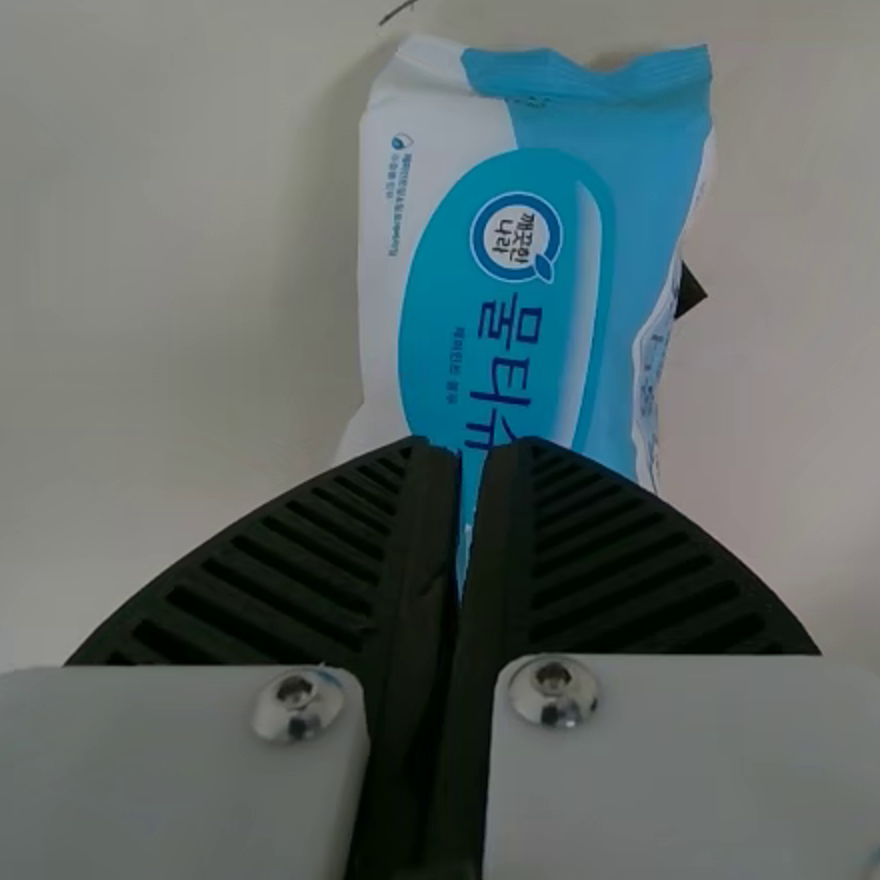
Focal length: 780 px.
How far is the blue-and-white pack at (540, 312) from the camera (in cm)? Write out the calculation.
Physical size ≈ 7.1 cm
Edges: (358, 299), (671, 322)
Size in the image = √((671 - 358)² + (322 - 299)²) = 314 px
Distance = focal length · physical size / size in the image = 780 · 7.1 / 314 = 17.6 cm
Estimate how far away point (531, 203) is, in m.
0.170
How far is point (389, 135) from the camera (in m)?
0.179
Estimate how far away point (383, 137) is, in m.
0.180
